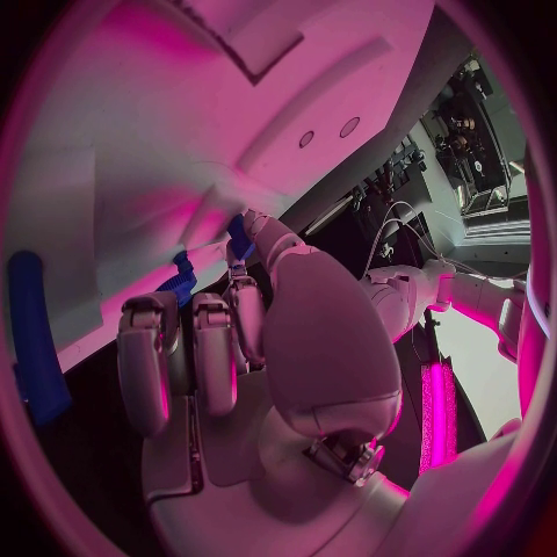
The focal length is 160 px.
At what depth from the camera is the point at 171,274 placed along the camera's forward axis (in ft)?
0.469

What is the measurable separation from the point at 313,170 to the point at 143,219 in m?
0.153

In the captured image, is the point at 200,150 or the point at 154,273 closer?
the point at 200,150

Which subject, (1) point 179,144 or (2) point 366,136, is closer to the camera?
(1) point 179,144

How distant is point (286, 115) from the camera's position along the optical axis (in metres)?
0.065

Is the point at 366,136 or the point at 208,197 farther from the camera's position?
the point at 366,136

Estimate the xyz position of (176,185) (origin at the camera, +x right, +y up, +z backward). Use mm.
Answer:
(-48, 37, -63)

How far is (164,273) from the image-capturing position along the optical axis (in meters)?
0.128

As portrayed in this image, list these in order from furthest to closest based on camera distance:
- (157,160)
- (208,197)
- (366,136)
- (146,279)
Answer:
(366,136)
(146,279)
(208,197)
(157,160)

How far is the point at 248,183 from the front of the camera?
0.105 metres

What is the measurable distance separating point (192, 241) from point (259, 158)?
69 millimetres

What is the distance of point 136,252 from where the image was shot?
0.247 ft

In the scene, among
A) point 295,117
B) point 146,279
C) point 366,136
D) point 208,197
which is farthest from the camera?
point 366,136

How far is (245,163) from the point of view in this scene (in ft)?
0.270

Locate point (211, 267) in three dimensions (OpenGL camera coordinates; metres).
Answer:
(-0.094, 0.013, -0.226)

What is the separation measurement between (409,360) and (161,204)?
224.9cm

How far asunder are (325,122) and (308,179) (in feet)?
0.275

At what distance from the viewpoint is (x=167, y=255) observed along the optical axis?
110 mm

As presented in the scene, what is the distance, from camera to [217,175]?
7.9 cm

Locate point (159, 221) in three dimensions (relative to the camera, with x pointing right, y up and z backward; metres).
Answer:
(-0.065, 0.026, -0.073)

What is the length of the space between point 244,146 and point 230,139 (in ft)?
0.038

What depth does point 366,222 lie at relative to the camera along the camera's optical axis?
2066 millimetres
